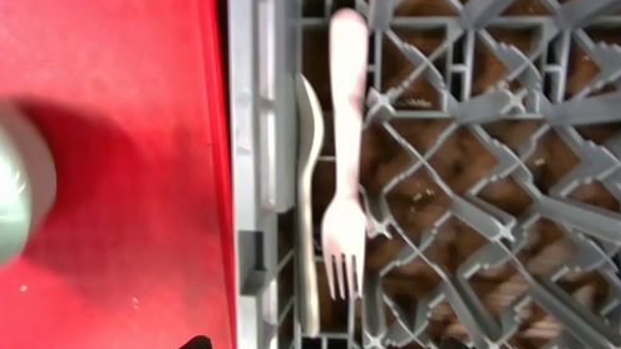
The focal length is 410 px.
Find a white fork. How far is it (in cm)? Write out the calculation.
Location: (344, 219)
Opposite edges: (341, 297), (353, 11)
Span in pixels = √((353 − 341)² + (297 − 11)²) = 286 px
Physical span ≈ 15.8 cm
Distance from the camera = focal length × physical span / span in pixels = 410 × 15.8 / 286 = 22.7 cm
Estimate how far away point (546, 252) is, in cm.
25.9
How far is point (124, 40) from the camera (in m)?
0.261
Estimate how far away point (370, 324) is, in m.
0.194
